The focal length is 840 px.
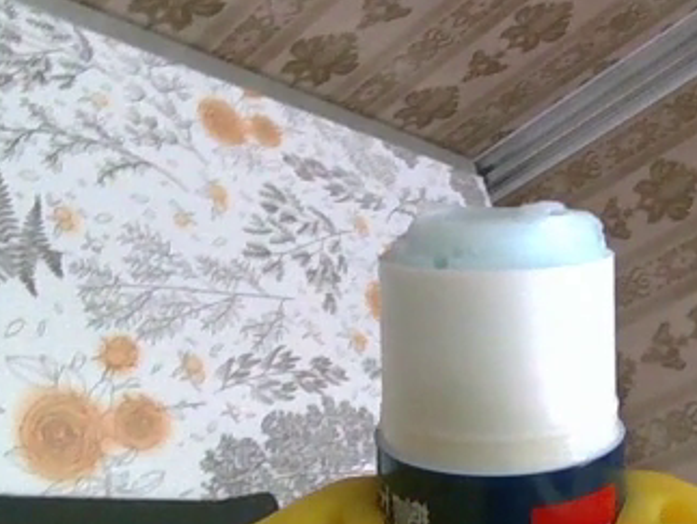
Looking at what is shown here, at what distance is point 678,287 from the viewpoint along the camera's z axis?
772 mm

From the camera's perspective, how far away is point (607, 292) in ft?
0.254

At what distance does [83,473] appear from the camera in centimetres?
42.9

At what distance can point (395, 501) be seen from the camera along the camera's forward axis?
0.081 metres

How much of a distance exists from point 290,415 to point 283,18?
0.311 metres

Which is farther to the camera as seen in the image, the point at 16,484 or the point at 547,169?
the point at 547,169

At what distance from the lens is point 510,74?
79.8cm

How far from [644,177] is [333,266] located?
0.366 meters

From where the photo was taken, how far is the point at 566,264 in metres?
0.073

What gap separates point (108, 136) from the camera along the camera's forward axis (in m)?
0.540

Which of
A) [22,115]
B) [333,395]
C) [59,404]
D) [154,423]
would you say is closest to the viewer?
[59,404]

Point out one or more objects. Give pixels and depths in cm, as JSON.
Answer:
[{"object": "stick", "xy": [499, 453], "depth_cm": 7.3}]

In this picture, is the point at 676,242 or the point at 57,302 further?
the point at 676,242

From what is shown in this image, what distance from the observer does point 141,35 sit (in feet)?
2.006

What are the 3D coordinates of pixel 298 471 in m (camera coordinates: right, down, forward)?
(-0.028, 0.125, 0.521)

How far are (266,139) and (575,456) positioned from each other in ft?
1.939

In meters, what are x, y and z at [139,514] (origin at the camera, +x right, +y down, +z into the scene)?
(-0.100, 0.123, 0.439)

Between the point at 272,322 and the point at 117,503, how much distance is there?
0.165 m
